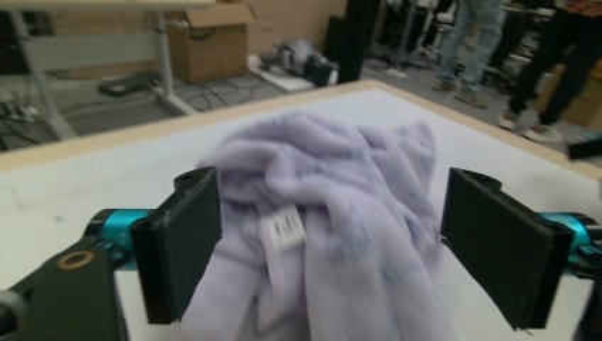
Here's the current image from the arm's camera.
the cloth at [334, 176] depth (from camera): 18.2cm
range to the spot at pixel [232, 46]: 230.2cm
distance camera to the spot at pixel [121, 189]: 27.4cm
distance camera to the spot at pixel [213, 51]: 222.2cm
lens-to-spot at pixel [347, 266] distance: 14.7cm
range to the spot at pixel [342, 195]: 16.0cm
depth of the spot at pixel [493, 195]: 7.9cm
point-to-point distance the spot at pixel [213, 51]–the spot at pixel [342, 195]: 233.2cm
